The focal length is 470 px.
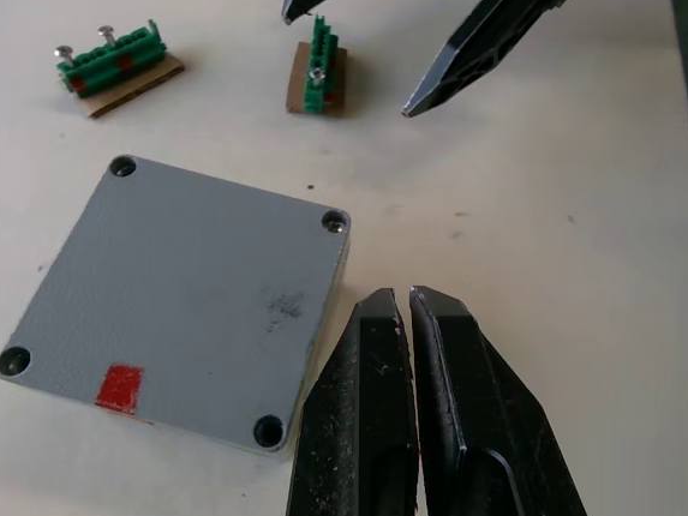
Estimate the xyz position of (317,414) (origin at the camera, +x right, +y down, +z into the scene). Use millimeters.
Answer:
(-4, 22, 65)

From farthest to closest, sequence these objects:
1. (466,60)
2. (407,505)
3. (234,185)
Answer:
1. (466,60)
2. (234,185)
3. (407,505)

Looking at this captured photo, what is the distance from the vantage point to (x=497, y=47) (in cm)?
18.8

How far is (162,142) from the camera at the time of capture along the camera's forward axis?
21.9 cm

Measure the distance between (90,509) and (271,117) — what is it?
6.84 inches

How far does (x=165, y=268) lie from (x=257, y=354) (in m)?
0.036

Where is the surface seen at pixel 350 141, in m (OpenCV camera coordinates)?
(0.003, -0.055, 0.224)

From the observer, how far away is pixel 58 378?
0.387ft

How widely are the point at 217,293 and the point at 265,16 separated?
0.617ft

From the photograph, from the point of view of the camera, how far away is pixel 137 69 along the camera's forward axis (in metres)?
0.228

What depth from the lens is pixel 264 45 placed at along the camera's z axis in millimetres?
247

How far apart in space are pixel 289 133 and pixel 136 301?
0.123 metres

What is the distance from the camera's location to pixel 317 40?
22.9 centimetres

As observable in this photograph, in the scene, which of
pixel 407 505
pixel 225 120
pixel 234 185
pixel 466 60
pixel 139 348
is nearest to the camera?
pixel 407 505

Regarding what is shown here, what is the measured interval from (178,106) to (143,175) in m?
0.098

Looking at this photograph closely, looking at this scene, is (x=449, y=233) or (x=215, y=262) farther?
(x=449, y=233)

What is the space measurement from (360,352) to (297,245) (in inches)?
2.82

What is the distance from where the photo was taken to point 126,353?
0.122 meters

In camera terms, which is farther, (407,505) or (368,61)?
(368,61)

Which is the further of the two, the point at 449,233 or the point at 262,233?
the point at 449,233

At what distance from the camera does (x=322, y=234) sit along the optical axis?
0.461ft

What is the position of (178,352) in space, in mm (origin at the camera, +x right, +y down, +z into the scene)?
(-43, 24, 123)

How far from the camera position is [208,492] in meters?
0.158
